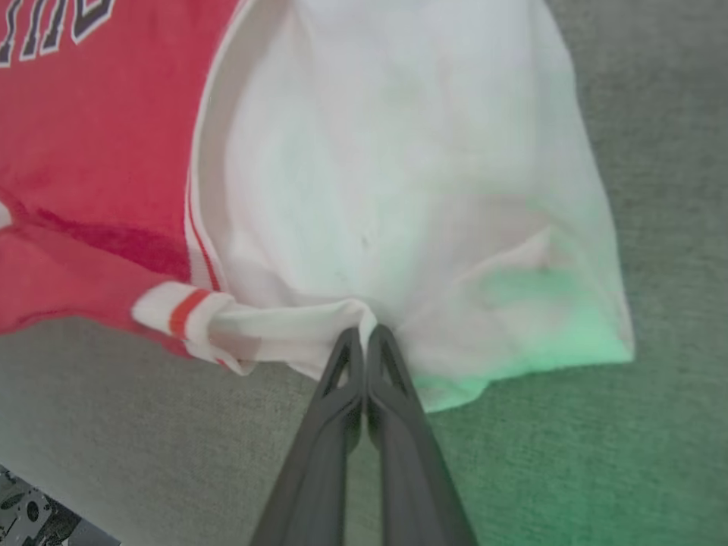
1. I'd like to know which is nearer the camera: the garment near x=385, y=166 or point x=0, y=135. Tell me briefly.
The garment near x=385, y=166, I think.
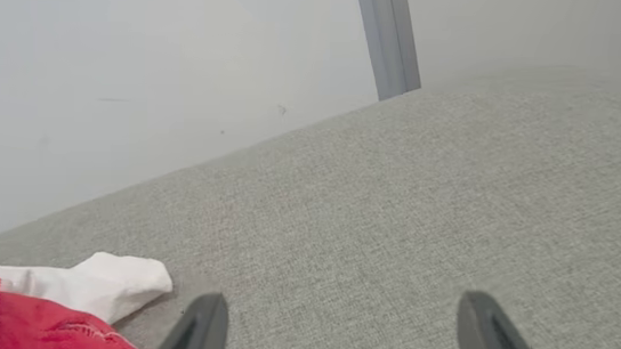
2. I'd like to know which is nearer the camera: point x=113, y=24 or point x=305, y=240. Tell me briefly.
Point x=305, y=240, I think.
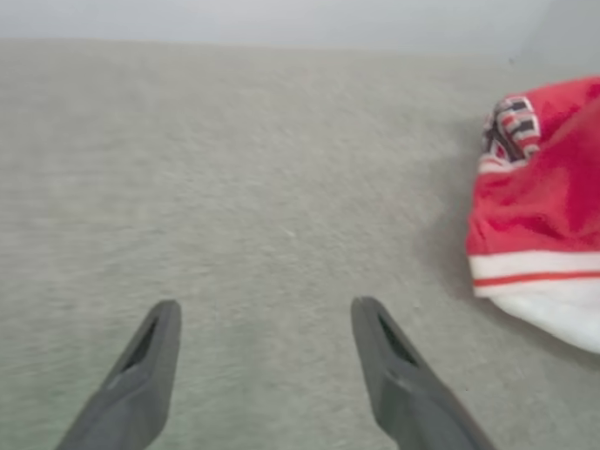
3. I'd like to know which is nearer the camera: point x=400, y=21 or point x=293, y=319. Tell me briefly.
Point x=293, y=319, I think.
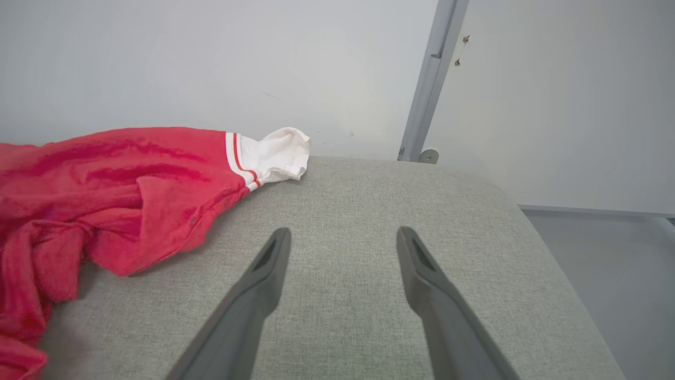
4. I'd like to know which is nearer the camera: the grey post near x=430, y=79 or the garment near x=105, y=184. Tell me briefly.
The garment, I think.
